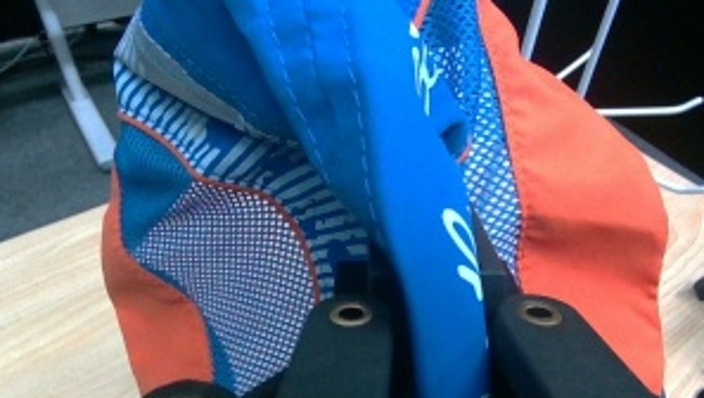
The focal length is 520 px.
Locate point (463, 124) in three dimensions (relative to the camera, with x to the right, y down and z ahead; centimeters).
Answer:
(2.5, -1.7, 11.4)

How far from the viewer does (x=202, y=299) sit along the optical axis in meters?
0.12

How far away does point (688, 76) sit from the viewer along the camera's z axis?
1.00 metres

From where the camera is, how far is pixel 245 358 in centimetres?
11.7

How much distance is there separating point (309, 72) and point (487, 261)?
0.04 m

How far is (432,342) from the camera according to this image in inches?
2.91

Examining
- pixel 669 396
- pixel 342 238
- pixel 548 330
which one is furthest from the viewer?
pixel 669 396

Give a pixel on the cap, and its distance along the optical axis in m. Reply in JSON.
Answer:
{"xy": [399, 169], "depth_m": 0.080}

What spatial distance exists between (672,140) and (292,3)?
47.31 inches

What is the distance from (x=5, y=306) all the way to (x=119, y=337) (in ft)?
0.33

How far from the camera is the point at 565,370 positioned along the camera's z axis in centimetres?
6.1

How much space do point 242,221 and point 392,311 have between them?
0.163 ft

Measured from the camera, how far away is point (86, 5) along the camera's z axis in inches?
59.09

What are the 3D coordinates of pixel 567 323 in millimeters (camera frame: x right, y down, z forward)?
(31, 18, 71)

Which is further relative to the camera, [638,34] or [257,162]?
[638,34]

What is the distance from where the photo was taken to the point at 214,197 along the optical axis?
0.388ft

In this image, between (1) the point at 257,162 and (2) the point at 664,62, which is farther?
(2) the point at 664,62

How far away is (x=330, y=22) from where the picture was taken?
0.09m
